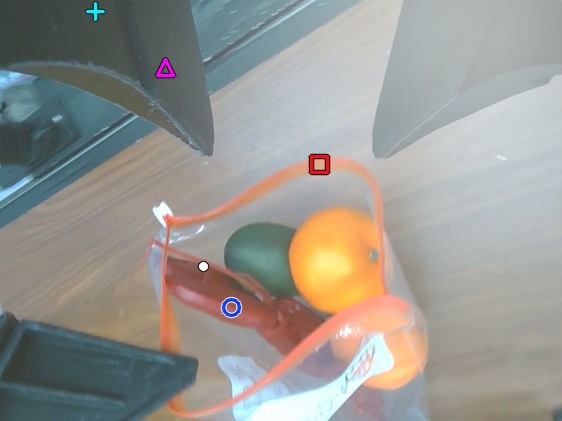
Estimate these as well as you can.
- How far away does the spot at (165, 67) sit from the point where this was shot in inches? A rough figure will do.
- It's roughly 3 inches from the lens.
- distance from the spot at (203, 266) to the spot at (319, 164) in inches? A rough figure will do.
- I'd say 8 inches.
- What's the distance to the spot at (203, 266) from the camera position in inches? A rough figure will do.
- Roughly 9 inches from the viewpoint.
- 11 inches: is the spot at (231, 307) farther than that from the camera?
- no
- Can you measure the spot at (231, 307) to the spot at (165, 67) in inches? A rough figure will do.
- Best guess: 6 inches.
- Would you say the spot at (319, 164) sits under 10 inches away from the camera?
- no
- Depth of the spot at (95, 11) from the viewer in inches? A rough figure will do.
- Around 2 inches.
